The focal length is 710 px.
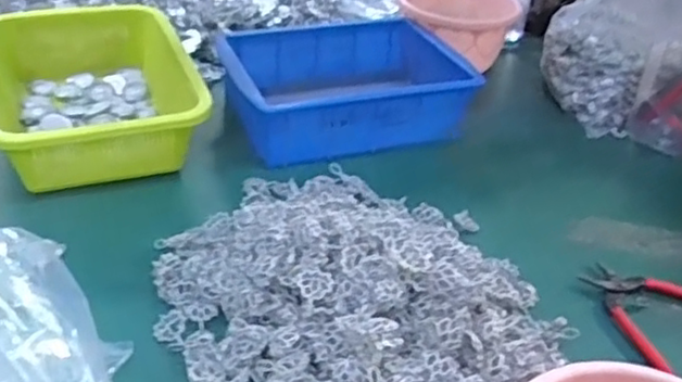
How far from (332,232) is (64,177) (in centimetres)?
26.1

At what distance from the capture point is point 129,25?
0.803 meters

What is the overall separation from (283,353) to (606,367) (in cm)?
18.9

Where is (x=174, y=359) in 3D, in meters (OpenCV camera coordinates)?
(-0.114, 0.115, 0.486)

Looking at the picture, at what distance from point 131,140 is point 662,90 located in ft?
1.811

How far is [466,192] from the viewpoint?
0.696 meters

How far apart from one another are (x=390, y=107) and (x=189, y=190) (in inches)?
8.19

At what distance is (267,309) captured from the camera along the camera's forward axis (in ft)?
1.592

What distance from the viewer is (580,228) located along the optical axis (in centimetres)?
65.0

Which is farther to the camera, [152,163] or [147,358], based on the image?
[152,163]

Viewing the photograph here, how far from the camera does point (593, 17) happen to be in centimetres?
80.0

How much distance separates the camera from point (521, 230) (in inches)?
25.47

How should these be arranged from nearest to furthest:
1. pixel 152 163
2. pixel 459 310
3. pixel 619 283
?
pixel 459 310
pixel 619 283
pixel 152 163

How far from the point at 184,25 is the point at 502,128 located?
39.2cm

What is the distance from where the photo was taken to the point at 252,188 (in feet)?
2.097

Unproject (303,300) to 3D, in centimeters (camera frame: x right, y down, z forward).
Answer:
(-2.5, 7.2, 47.0)

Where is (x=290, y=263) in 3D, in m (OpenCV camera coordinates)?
(-0.035, 0.049, 0.489)

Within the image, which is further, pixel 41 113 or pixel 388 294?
pixel 41 113

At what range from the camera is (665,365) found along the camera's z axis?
51.2 centimetres

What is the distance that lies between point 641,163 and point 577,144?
0.065 m

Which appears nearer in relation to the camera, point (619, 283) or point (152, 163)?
point (619, 283)

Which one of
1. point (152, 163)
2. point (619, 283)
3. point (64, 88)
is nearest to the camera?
point (619, 283)

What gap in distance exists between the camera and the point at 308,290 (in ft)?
1.557
